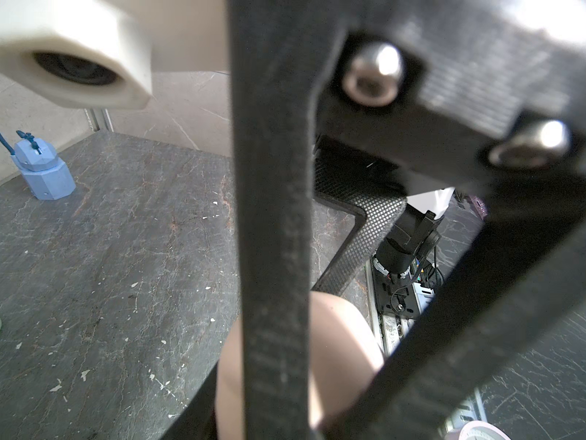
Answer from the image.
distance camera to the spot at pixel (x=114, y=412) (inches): 11
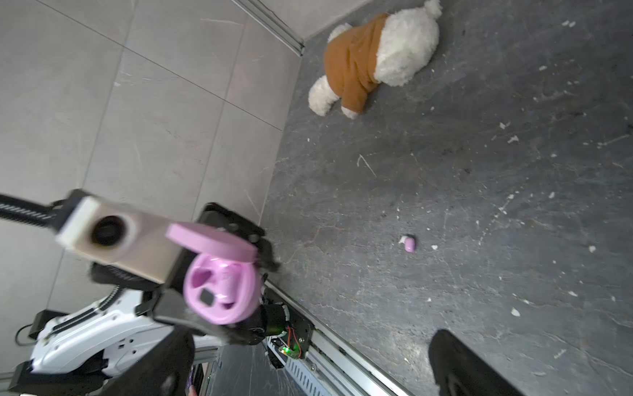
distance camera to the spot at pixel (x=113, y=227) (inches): 6
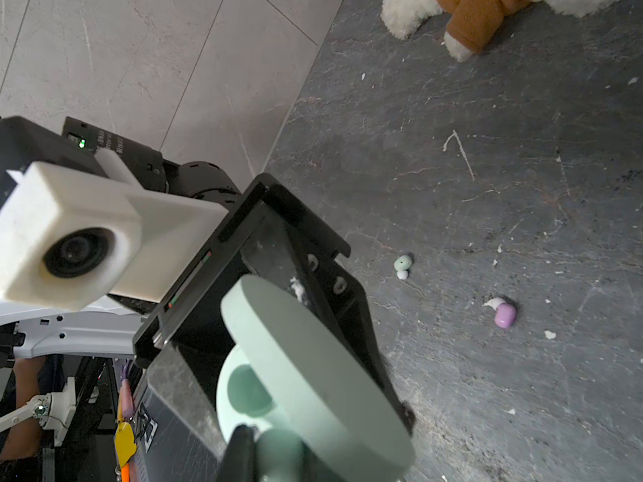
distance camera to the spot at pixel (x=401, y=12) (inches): 20
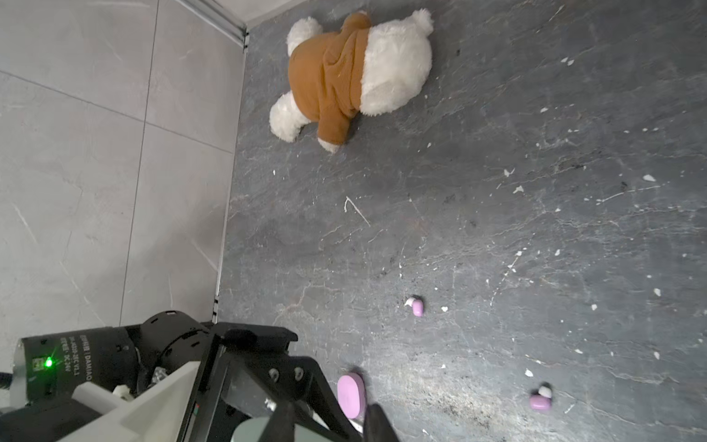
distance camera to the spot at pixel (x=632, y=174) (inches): 14
